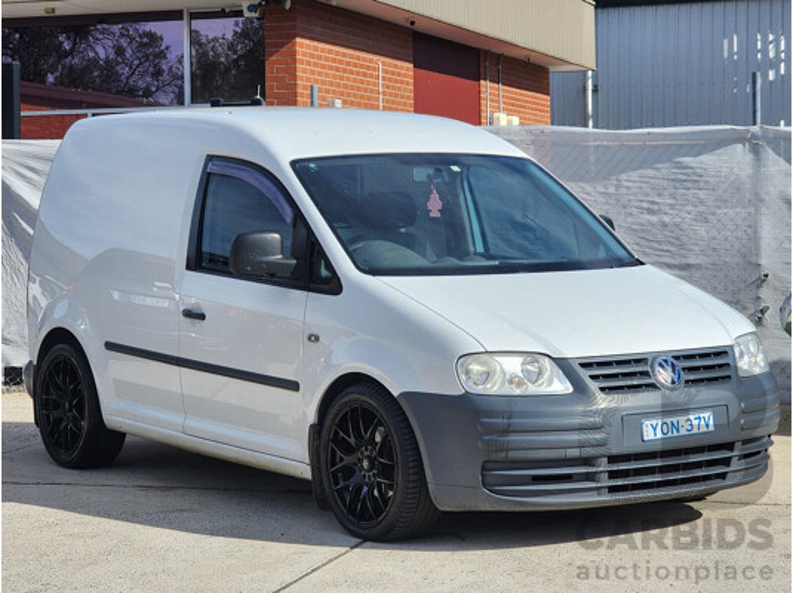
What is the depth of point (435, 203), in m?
7.430
